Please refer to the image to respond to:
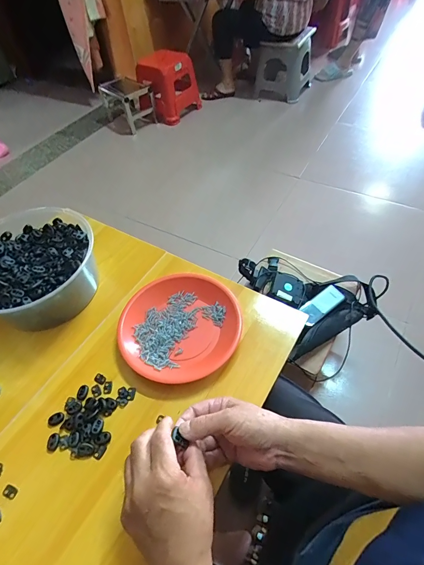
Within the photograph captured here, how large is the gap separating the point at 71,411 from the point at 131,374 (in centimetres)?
9.5

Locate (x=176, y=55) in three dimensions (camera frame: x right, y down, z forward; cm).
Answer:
(-19.8, -128.5, 184.9)

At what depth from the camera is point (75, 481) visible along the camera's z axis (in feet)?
1.386

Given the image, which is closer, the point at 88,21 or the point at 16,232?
the point at 16,232

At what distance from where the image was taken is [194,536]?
29.6 cm

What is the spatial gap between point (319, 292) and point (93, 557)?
0.682 metres

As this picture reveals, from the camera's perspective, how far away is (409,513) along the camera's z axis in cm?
32.9

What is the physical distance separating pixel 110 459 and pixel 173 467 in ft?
0.515

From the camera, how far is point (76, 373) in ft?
1.667

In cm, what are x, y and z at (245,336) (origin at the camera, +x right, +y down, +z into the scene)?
(5.5, 8.8, 53.3)

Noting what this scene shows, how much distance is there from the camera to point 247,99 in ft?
7.972

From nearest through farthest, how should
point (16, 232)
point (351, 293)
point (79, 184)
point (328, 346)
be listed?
point (16, 232), point (328, 346), point (351, 293), point (79, 184)

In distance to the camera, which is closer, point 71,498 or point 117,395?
point 71,498

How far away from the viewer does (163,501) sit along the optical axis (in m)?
0.298

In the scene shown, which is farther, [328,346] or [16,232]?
[328,346]

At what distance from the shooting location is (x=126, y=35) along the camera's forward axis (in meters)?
1.895

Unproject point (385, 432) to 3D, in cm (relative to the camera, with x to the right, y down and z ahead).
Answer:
(19.6, 16.9, 36.9)

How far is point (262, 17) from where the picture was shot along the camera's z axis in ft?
5.136

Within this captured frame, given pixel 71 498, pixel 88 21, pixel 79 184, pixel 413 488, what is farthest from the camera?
pixel 88 21

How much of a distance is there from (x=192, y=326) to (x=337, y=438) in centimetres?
26.6

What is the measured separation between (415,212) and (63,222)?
66.16 inches

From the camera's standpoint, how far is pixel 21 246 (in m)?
0.596

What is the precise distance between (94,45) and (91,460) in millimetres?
2310
